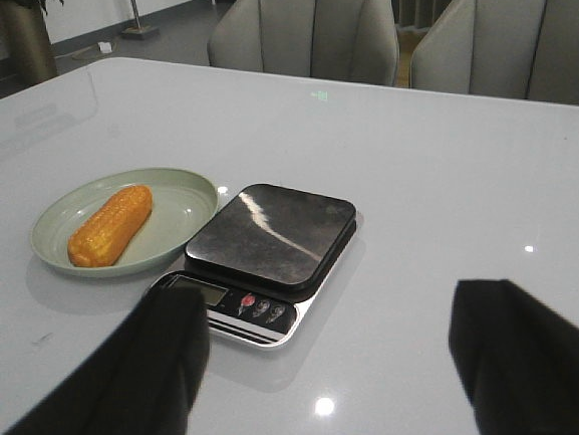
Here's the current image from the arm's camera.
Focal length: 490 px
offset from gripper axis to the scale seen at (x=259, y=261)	0.059 metres to the left / 0.153 metres down
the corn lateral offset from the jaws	0.218 metres to the left
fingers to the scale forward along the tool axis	0.299 metres
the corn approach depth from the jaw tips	0.339 metres
